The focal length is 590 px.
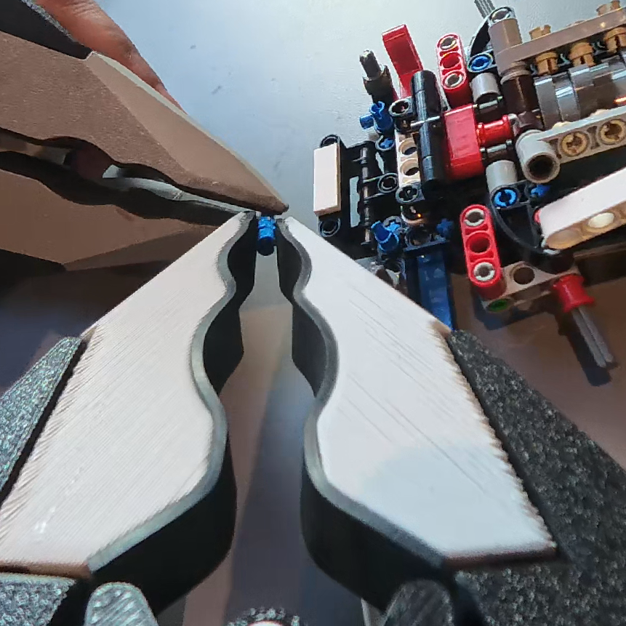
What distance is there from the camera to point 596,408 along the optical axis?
14.7 cm

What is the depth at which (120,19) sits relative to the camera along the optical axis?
1.102 feet

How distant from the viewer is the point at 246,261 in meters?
0.13

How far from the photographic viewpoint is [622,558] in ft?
0.22

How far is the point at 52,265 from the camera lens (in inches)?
6.47
